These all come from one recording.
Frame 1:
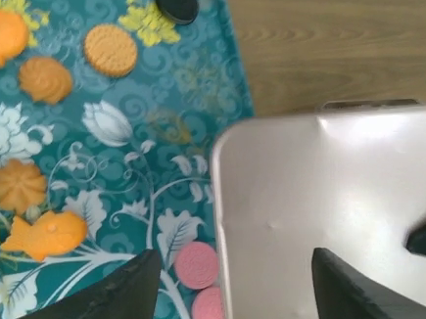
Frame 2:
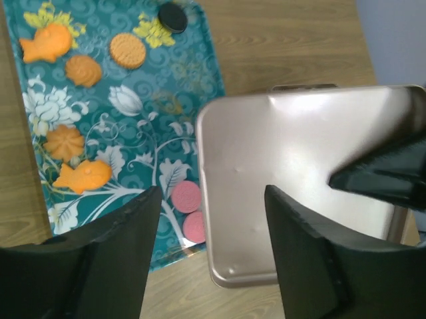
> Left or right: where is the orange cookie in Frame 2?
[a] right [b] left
b
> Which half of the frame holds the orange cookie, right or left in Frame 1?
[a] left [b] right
a
